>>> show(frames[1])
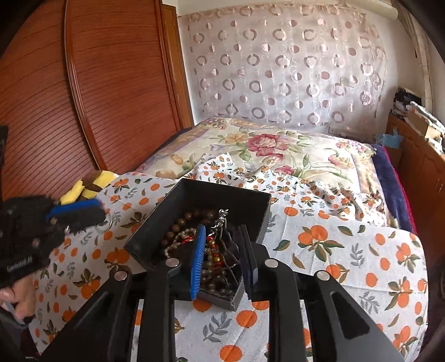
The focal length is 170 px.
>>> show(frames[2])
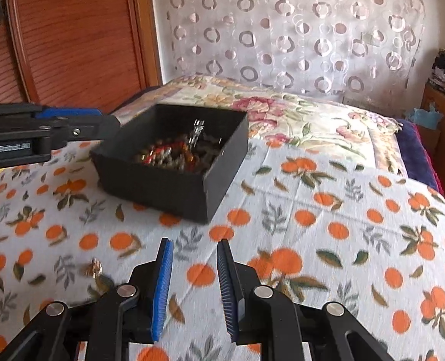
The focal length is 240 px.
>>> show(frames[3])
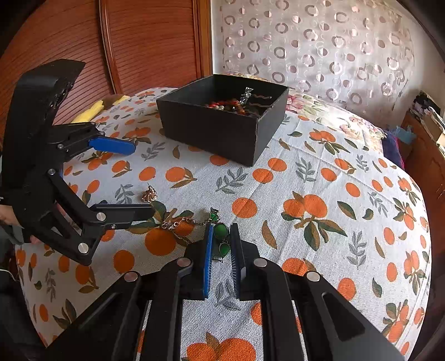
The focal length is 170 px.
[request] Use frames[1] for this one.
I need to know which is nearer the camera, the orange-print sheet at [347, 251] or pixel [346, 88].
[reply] The orange-print sheet at [347, 251] is nearer.
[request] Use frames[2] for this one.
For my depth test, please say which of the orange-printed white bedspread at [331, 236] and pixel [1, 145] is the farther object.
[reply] The orange-printed white bedspread at [331, 236] is more distant.
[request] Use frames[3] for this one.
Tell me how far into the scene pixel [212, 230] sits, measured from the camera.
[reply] Looks like 11.2 centimetres.
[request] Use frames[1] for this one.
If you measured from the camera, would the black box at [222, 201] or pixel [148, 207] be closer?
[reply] The black box at [222, 201] is nearer.
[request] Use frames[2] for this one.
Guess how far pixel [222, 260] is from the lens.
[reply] 10.3 centimetres, roughly.
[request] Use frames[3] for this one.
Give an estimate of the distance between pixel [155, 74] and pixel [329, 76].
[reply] Straight line: 170.9 centimetres.
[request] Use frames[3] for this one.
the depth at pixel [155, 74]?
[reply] Roughly 84.0 centimetres from the viewpoint.
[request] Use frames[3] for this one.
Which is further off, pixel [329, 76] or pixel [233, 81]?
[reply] Pixel [329, 76], by depth.
